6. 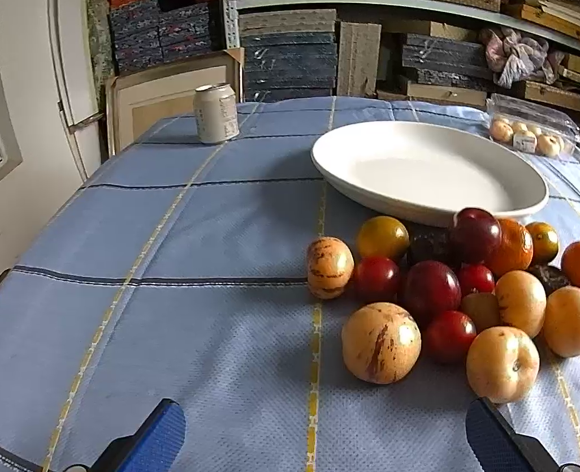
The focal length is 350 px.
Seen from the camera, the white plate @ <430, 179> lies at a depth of thirty-six centimetres.
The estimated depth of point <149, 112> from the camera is one hundred thirty-eight centimetres.
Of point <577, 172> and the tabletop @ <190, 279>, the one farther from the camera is point <577, 172>.
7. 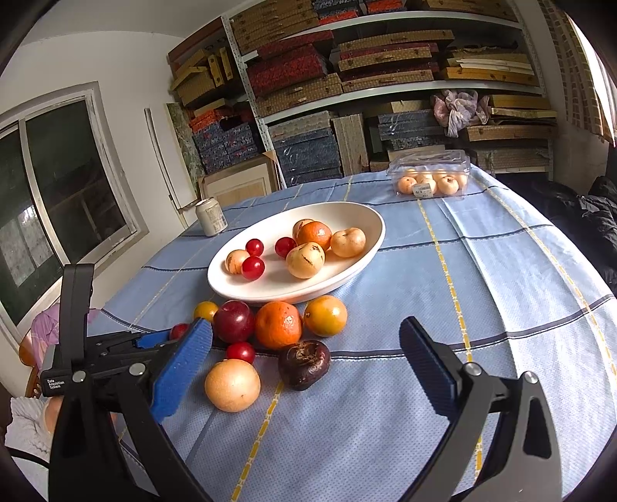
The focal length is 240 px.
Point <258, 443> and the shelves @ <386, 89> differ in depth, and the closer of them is point <258, 443>.
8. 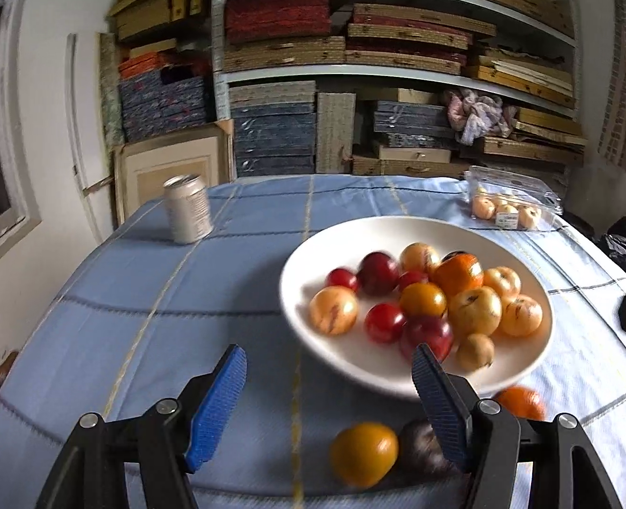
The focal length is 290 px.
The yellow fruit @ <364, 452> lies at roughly twelve centimetres from the camera.
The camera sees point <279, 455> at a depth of fifteen centimetres.
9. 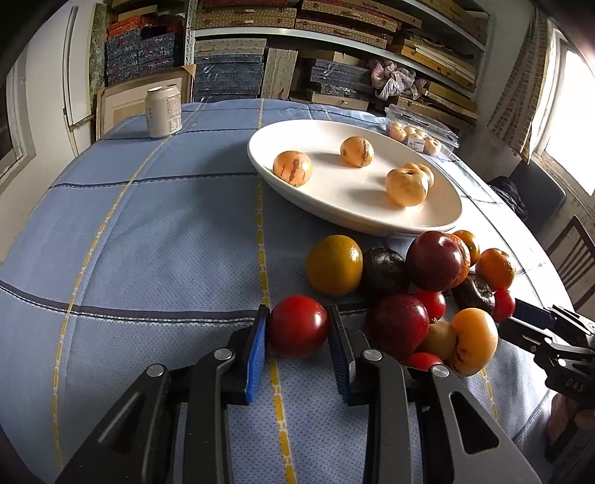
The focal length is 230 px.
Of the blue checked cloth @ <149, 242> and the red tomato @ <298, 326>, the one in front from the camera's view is the red tomato.
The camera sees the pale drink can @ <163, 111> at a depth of twenty-six centimetres.
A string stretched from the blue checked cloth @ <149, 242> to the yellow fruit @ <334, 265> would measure fourteen centimetres.
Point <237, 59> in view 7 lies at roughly one hundred nine centimetres from the camera.
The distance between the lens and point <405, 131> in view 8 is one hundred twenty-one centimetres.
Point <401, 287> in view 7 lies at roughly twenty-four centimetres from the camera.
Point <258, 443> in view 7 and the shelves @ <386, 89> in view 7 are one hundred forty-five centimetres apart.
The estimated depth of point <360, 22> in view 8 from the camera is ninety-six centimetres.
